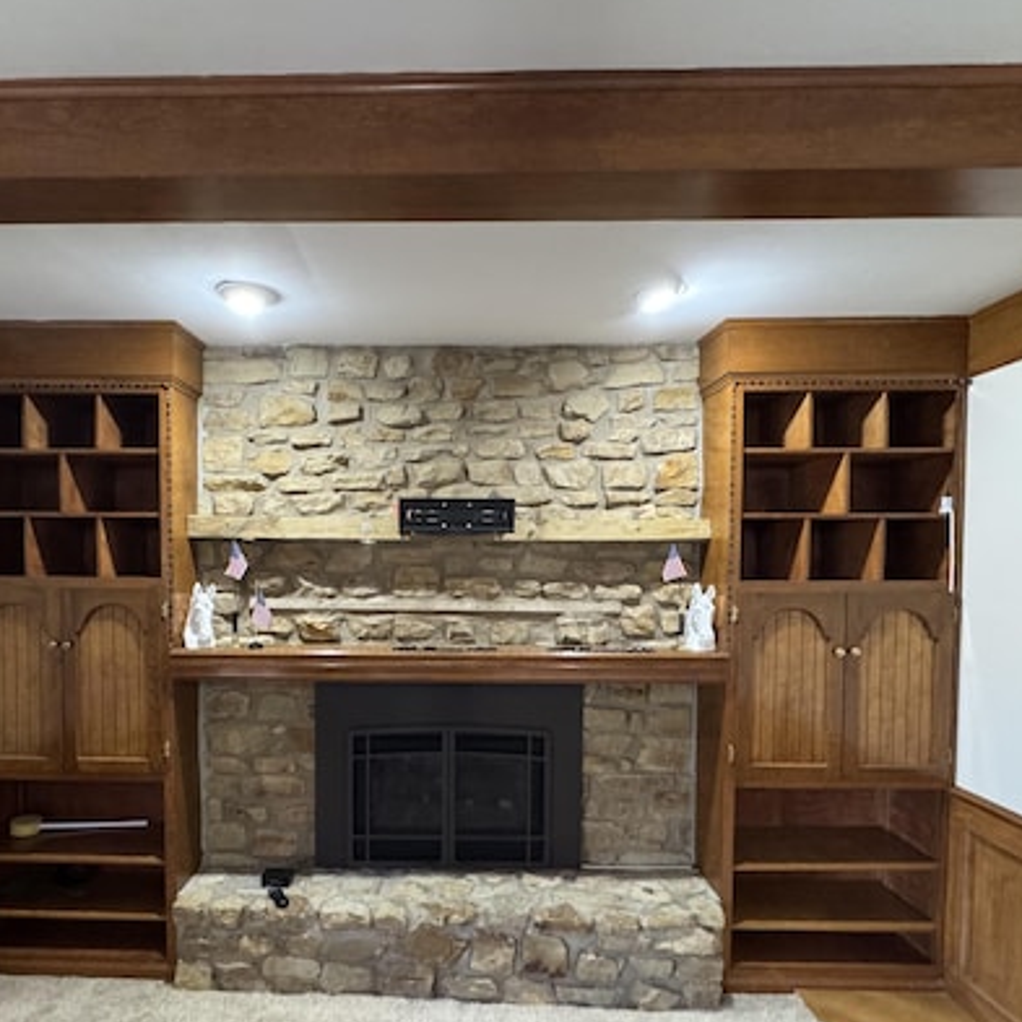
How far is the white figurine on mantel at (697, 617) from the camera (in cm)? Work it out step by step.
Opposite edges: (698, 583), (697, 651)
Real size ≈ 28.2 cm
Apparent size = √((698 - 697)² + (651 - 583)²) = 68 px
Focal length ≈ 710 px
Depth = focal length · real size / apparent size = 710 · 28.2 / 68 = 294.4 cm
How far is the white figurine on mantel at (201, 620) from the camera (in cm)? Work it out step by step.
Opposite edges: (199, 581), (199, 649)
Real size ≈ 28.4 cm
Apparent size = 649 - 581 = 68 px
Depth = focal length · real size / apparent size = 710 · 28.4 / 68 = 296.5 cm
